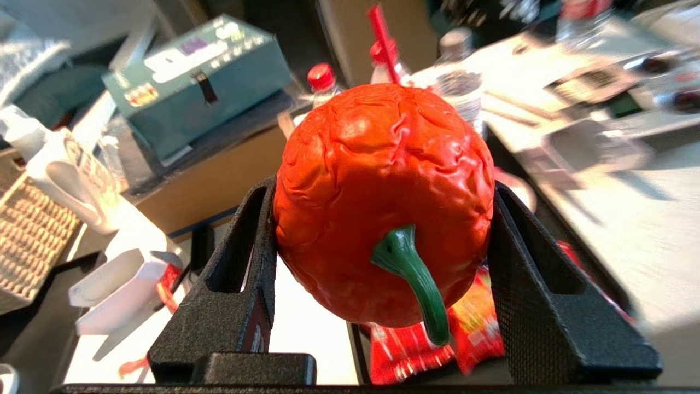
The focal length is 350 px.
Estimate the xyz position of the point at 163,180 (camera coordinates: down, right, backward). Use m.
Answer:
(-0.030, -0.283, -0.531)

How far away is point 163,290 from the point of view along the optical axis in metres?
0.56

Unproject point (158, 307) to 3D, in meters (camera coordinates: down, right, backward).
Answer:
(0.178, -0.323, -0.590)

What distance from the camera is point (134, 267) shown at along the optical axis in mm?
620

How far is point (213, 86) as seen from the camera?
56.1cm

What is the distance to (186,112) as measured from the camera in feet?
1.82

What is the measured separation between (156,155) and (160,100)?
9.0 cm

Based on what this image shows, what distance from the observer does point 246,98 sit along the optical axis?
0.60m

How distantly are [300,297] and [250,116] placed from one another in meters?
0.30

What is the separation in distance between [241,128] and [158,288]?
0.934 ft

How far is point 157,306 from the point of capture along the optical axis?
1.943 ft

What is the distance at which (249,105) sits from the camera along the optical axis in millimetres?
606

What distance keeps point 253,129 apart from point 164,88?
0.15m

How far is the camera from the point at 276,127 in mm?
574

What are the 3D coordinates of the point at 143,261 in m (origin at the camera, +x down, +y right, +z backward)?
(0.106, -0.365, -0.617)

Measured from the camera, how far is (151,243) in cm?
63.5
